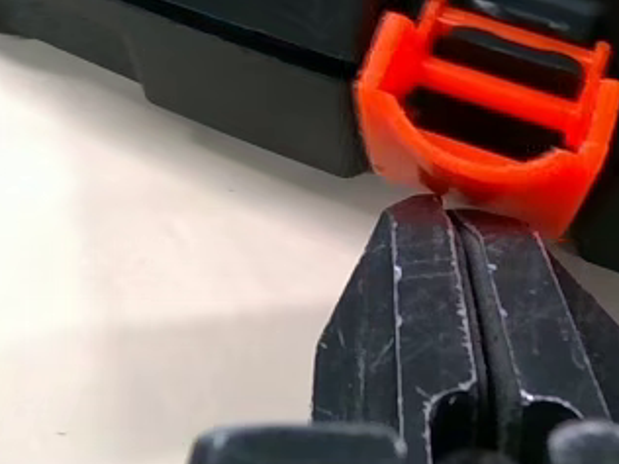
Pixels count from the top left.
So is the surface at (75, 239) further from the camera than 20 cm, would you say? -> no
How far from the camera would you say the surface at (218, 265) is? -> approximately 12.1 cm
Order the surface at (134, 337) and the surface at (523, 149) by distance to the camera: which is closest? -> the surface at (523, 149)
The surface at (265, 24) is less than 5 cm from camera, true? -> no
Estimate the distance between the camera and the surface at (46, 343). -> approximately 11.4 cm
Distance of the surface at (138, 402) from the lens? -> approximately 10.9 cm
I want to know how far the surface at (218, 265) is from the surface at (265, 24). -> approximately 3.9 cm
